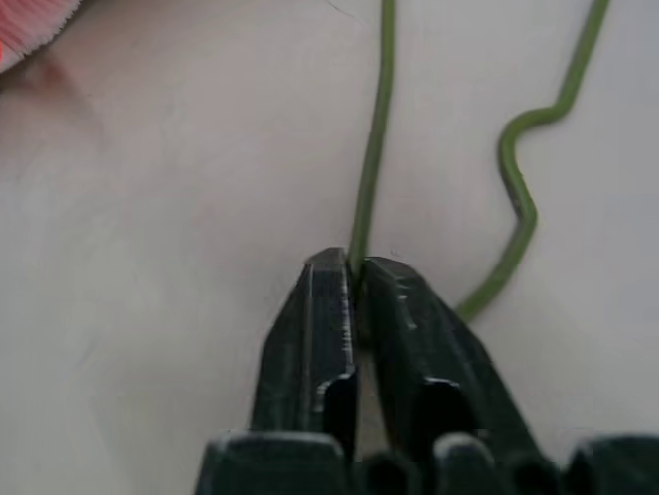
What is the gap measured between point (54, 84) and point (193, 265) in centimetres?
7.9

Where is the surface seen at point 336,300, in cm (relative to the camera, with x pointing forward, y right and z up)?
(7.2, 0.2, -1.0)

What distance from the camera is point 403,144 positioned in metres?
0.119

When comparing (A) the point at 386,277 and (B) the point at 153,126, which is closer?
(A) the point at 386,277

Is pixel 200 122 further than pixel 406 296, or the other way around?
pixel 200 122

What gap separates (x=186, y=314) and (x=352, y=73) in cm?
8.7

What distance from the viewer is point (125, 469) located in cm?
9.2

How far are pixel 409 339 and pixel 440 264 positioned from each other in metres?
0.045

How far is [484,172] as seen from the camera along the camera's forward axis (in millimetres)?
115

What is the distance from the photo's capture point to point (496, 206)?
0.111 metres

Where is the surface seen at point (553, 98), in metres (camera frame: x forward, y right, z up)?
(0.125, 0.071, 0.046)

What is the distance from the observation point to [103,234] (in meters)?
0.115

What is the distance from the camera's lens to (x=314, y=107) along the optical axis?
12.3 cm

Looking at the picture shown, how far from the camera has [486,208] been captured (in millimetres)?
111

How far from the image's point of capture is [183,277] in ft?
0.361

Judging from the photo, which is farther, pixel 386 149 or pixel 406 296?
pixel 386 149

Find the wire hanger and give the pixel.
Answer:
(375, 135)
